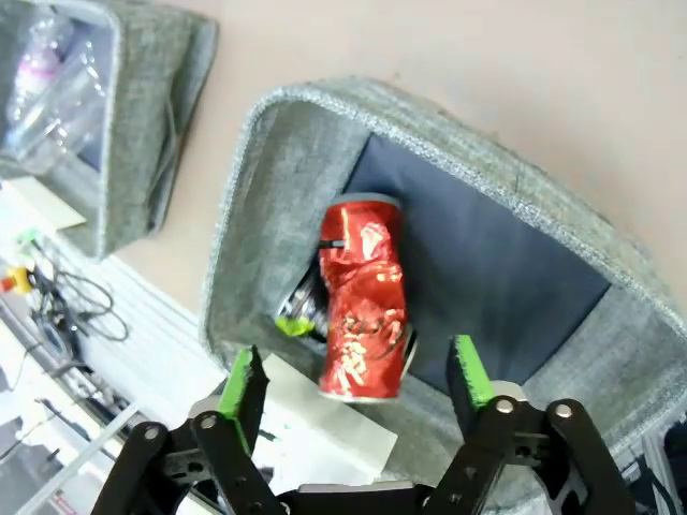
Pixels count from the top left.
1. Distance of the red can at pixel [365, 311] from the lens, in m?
I'd estimate 0.227m.
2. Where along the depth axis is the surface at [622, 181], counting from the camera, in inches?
About 8.5in from the camera.
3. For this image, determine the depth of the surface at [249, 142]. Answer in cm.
Roughly 18.8cm from the viewpoint.
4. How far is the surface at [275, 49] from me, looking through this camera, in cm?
It's 26.0cm away.
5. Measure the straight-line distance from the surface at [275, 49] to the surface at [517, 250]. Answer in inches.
It's about 9.1in.
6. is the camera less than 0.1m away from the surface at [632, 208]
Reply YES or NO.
NO
